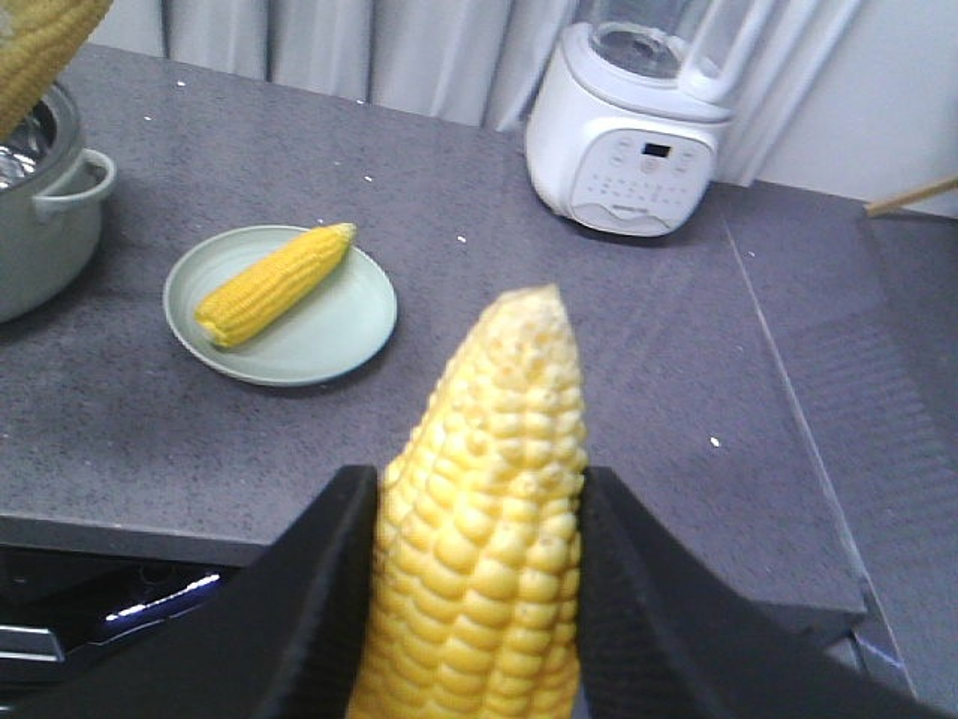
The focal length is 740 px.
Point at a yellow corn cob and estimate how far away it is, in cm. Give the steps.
Pixel: (237, 310)
Opposite edges: (265, 257), (296, 304)
Size in pixels = √((296 − 265)² + (304 − 257)²) = 56 px
Physical size ≈ 4.7 cm
Distance = focal length × physical size / size in pixels = 740 × 4.7 / 56 = 62.1 cm
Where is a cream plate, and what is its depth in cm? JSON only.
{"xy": [345, 321], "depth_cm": 66.5}
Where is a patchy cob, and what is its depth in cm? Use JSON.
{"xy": [41, 30], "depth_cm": 30.0}
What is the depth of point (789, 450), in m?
0.698
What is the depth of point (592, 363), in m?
0.709
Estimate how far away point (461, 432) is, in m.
0.110
